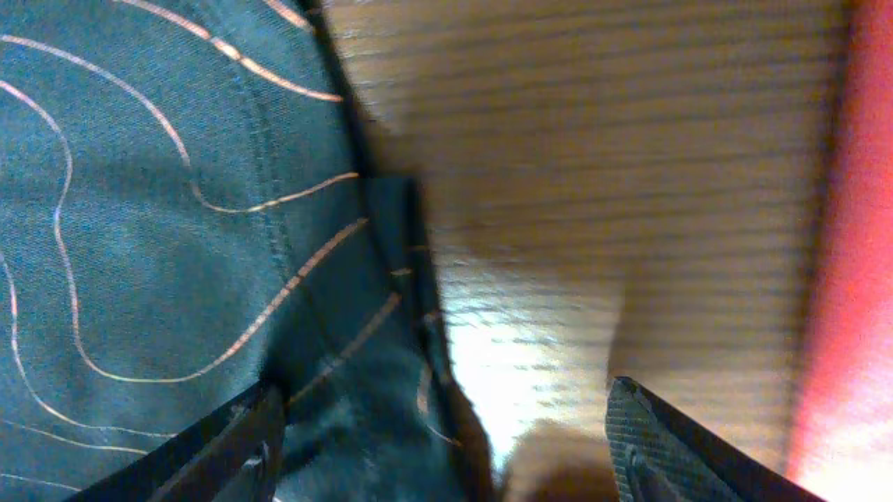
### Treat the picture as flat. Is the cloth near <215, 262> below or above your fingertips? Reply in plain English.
The cloth near <215, 262> appears above the fingertips in the picture.

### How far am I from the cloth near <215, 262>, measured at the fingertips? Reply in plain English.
The gap is 2.3 inches.

